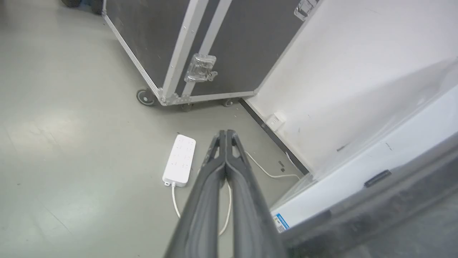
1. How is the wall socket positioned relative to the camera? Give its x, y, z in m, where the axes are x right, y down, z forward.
(0.329, -0.025, 1.163)
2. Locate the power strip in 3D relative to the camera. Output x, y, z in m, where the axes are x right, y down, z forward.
(-0.195, 0.198, 0.668)
